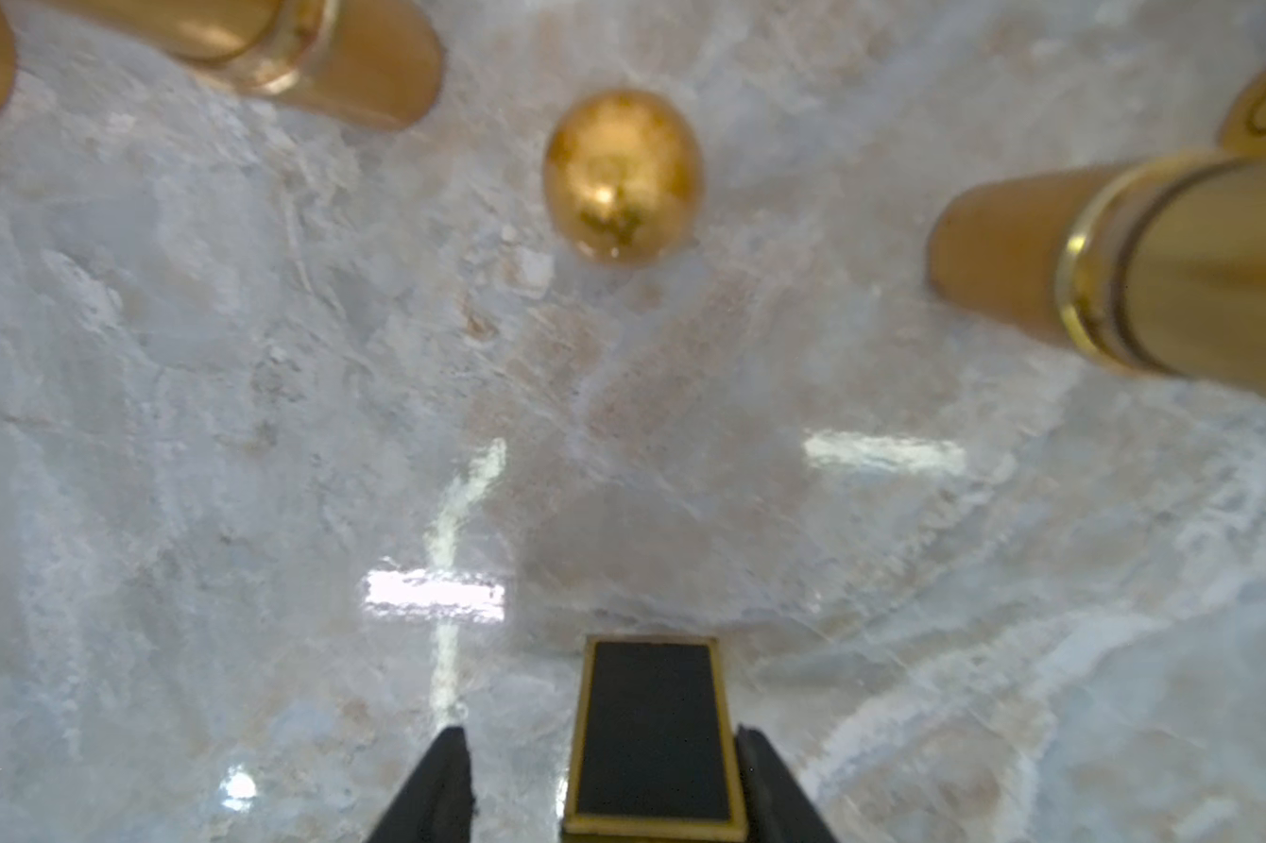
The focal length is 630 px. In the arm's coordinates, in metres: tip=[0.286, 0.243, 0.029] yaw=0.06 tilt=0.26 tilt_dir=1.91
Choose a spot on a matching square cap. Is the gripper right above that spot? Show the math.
Matching square cap: at (654, 735)
Spot straight below the gripper: (614, 760)
Error right in the image ≈ 0.006 m
Error up in the image ≈ 0.008 m
Image right, in the arm's axes = (cos(yaw), sin(yaw)) = (cos(0.06), sin(0.06)) = (0.998, 0.060)
Image up, in the arm's axes = (-sin(yaw), cos(yaw)) = (-0.060, 0.998)
Move = error right × image right + error up × image up = 0.006 × (0.998, 0.060) + 0.008 × (-0.060, 0.998) = (0.006, 0.008) m
Target = tip + move = (0.286, 0.243) + (0.006, 0.008) = (0.292, 0.251) m
Distance to move = √(0.006² + 0.008²) = 0.010 m
Lined up (within 0.02 m)? 0.010 < 0.02, so yes
